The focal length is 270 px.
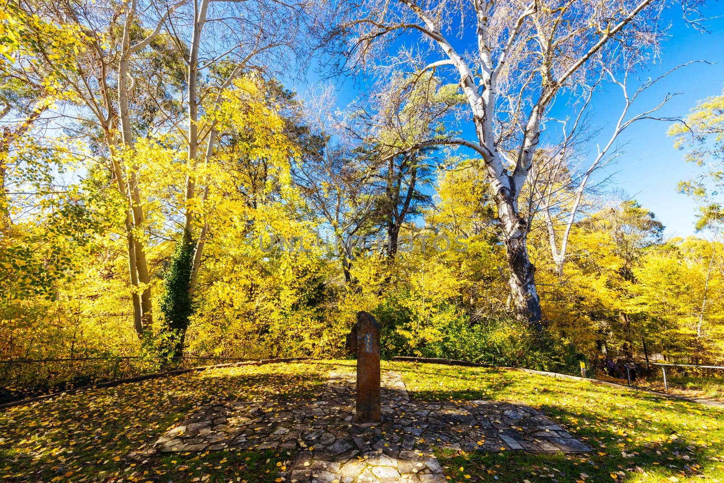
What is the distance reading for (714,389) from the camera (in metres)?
7.22

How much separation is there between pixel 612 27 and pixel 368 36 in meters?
5.61

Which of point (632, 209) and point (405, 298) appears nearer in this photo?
point (405, 298)

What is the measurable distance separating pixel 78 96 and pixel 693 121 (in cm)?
2488

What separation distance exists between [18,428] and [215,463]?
3517 mm

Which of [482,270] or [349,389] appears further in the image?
[482,270]

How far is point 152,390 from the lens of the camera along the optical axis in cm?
520

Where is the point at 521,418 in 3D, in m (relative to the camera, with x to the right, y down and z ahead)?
(2.29, 2.54, 3.83)

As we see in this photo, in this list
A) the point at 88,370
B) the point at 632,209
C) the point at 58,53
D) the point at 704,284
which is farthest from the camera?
the point at 632,209

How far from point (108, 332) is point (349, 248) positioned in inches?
350

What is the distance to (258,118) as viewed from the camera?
27.7 feet

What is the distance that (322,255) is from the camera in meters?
11.2

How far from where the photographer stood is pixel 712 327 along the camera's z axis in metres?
9.91

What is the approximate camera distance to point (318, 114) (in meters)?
13.3

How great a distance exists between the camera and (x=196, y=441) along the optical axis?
3189 millimetres

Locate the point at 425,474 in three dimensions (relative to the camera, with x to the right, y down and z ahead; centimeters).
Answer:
(62, 227, 260)

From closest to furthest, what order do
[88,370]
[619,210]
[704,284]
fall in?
[88,370], [704,284], [619,210]

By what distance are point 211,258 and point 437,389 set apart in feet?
24.9

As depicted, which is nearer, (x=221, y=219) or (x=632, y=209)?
(x=221, y=219)

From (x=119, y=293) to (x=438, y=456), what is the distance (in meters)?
8.64

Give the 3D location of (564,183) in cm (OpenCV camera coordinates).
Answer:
(579, -167, 763)

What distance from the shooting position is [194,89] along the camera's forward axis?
309 inches

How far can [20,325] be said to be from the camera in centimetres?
497
